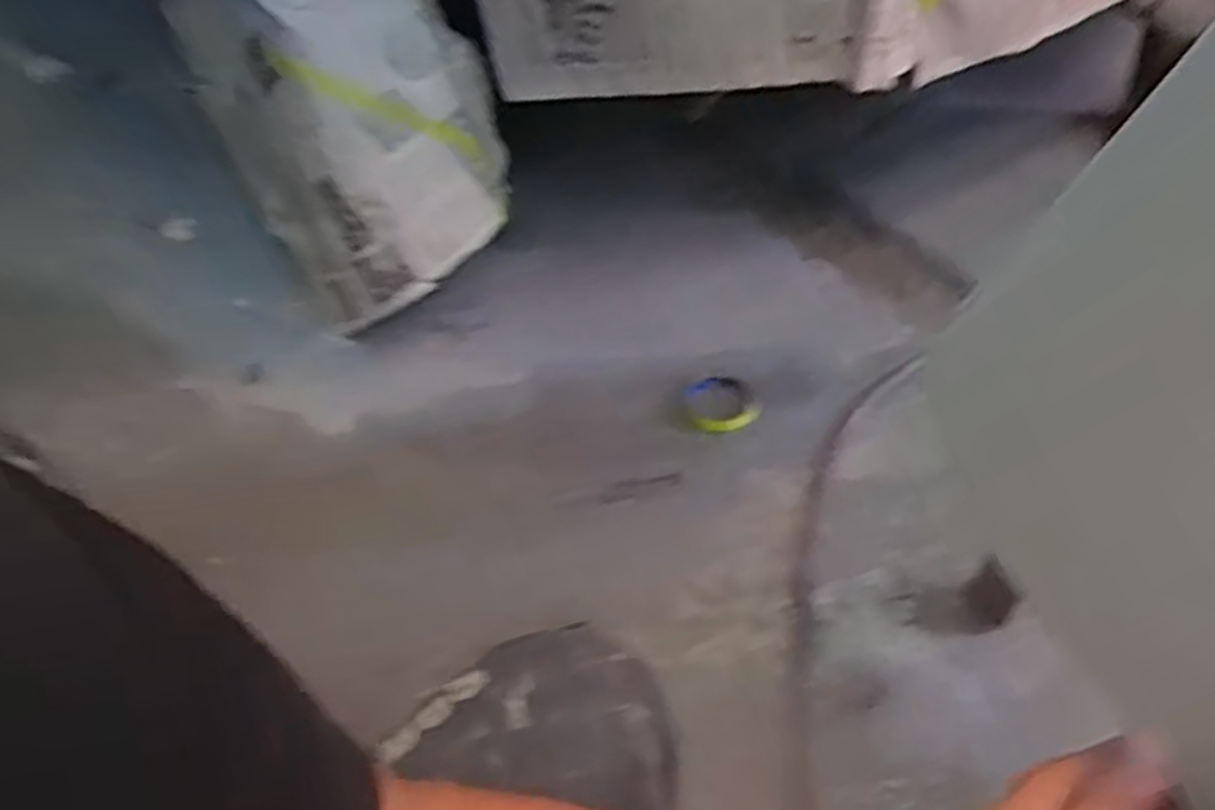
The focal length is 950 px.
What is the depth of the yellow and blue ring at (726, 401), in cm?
117.0
